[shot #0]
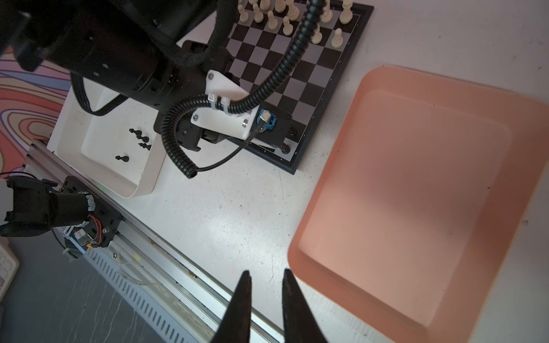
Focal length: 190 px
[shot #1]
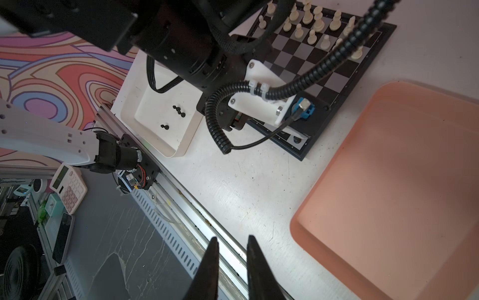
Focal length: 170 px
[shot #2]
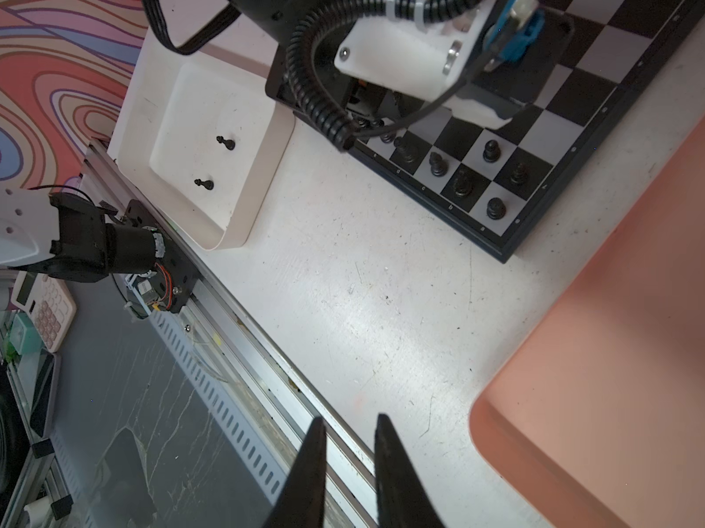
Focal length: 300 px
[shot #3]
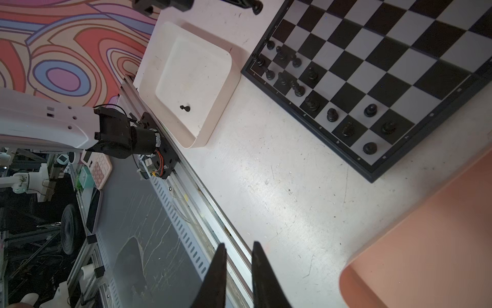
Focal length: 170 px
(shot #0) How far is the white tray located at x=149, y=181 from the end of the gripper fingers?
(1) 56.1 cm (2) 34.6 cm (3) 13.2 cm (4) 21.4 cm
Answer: 2
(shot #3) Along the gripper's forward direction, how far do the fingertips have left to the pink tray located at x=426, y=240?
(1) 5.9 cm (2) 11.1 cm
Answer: 1
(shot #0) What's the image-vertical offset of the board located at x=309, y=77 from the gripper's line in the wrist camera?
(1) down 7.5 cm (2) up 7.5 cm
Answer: 2
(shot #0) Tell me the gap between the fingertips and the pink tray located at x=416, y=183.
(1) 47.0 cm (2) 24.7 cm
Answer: 2
